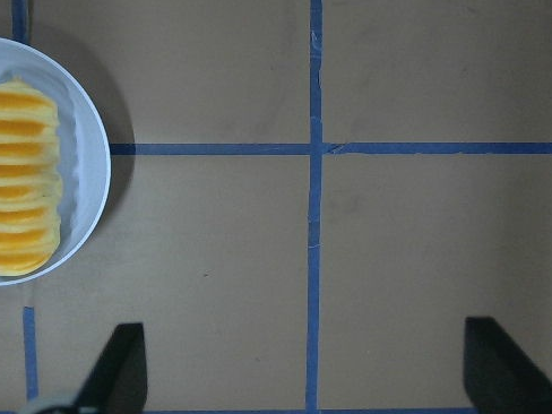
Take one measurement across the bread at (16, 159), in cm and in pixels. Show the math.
Physical size ≈ 15.6 cm
Edges: (16, 78), (16, 277)
Size in the image = 277 - 78 = 199 px
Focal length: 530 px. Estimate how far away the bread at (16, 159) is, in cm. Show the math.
Distance from the camera = focal length · physical size / size in the image = 530 · 15.6 / 199 = 41.5 cm
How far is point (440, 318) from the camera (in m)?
0.464
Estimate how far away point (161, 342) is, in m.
0.462
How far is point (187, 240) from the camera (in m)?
0.453
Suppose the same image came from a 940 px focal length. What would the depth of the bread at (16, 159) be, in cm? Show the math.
Distance from the camera = focal length · physical size / size in the image = 940 · 15.6 / 199 = 73.7 cm
